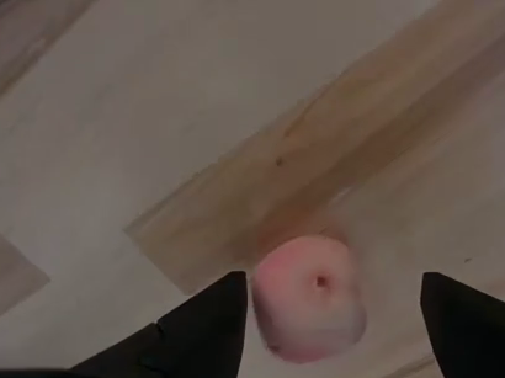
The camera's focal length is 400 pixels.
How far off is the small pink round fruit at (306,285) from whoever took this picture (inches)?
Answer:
3.7 in
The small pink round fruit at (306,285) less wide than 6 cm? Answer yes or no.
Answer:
Yes
